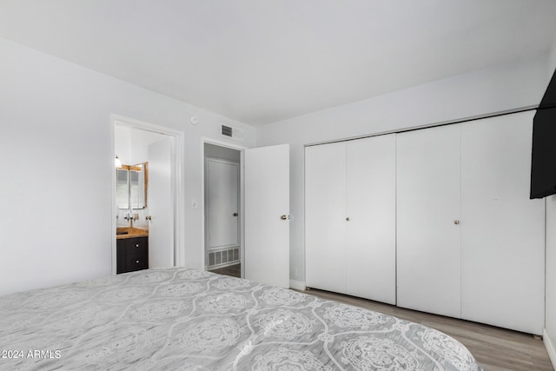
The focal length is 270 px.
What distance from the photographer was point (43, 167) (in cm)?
220

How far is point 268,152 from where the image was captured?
13.1ft

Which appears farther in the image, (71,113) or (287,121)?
(287,121)

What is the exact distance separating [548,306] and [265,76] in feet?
10.6

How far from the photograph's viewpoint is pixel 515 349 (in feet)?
7.20

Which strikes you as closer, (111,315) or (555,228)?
(111,315)

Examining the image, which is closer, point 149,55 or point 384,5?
point 384,5

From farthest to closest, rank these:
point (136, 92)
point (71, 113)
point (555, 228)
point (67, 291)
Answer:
1. point (136, 92)
2. point (71, 113)
3. point (555, 228)
4. point (67, 291)

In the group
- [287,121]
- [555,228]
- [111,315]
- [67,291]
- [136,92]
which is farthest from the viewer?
[287,121]

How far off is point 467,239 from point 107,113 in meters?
3.80

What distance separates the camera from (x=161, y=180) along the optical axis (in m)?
3.59

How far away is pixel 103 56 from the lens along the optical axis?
2.29 m

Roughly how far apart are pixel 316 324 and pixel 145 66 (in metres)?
2.56

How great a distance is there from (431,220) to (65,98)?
3760mm

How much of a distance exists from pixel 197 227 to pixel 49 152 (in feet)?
5.61

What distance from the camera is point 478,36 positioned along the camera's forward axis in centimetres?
205

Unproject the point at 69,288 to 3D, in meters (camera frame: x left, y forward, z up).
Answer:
(1.34, 1.71, -0.66)

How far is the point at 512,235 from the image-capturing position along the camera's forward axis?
2.47m

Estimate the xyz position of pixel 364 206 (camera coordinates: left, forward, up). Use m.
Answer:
(-1.09, 3.35, -0.26)

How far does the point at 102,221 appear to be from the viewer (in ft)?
8.29

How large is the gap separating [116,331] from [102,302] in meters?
0.41

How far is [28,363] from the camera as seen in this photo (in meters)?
0.92

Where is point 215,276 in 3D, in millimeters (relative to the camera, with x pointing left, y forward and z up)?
(473, 1990, -684)
